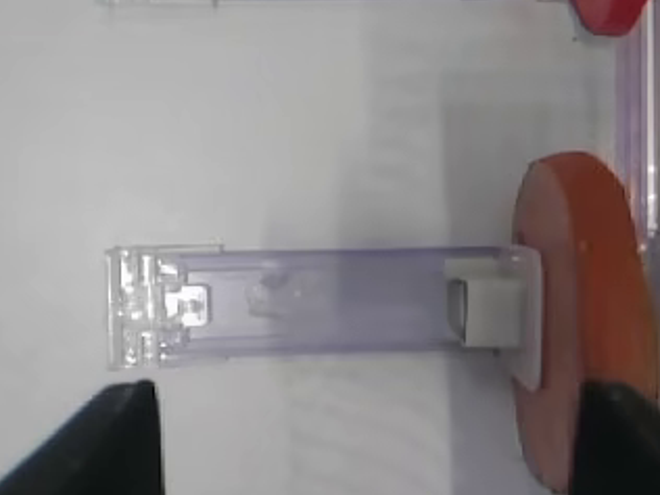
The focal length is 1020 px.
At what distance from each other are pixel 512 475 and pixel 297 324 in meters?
0.09

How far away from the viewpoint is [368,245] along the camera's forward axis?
33.4cm

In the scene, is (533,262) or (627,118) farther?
(627,118)

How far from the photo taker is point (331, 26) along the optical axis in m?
0.33

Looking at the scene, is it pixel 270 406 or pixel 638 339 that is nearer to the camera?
pixel 638 339

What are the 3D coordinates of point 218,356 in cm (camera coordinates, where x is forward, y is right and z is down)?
(33.6, -3.6, 3.5)

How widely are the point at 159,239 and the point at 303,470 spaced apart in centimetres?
8.9

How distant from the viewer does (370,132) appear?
1.085 ft

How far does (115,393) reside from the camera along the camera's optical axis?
0.11m

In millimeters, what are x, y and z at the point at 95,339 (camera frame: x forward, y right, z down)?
(335, -75, 29)

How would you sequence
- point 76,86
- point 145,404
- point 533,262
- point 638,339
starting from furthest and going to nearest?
point 76,86 > point 533,262 > point 638,339 > point 145,404

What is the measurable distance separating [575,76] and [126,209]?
153 millimetres

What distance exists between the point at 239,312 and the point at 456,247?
74mm

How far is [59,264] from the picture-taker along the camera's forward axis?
1.091 ft

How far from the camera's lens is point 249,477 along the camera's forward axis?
34.0cm

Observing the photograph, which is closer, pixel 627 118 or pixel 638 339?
pixel 638 339

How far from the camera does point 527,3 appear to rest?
328 mm

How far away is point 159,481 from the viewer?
12.1cm

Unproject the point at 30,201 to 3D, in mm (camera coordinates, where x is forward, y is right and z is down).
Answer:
(331, -96, -15)

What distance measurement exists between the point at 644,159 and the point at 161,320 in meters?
0.17

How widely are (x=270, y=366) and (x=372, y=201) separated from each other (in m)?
0.06

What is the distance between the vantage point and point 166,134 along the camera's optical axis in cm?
32.9

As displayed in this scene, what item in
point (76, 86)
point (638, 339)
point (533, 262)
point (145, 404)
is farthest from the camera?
point (76, 86)
